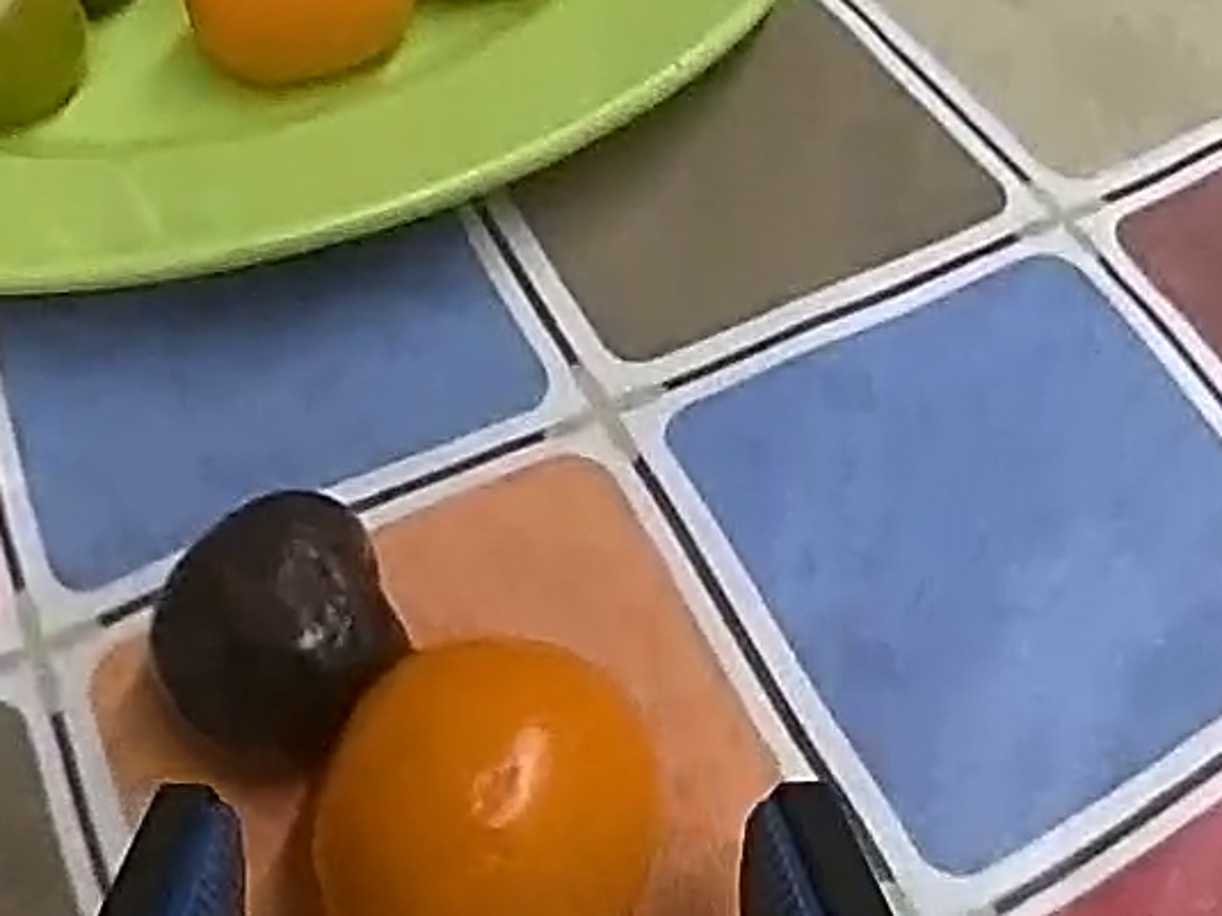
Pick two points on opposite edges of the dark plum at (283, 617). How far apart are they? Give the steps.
True size ≈ 2.9 cm
Edge pixels: (189, 737), (360, 522)
Size in the image = √((360 - 189)² + (737 - 522)²) = 275 px
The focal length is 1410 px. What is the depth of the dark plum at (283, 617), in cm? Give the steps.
Distance from the camera = focal length × true size / size in the image = 1410 × 2.9 / 275 = 14.9 cm
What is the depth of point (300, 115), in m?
0.207
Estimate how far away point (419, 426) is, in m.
0.178
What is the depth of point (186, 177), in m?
0.188
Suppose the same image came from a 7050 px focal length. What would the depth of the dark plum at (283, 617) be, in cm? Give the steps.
Distance from the camera = focal length × true size / size in the image = 7050 × 2.9 / 275 = 74.3 cm
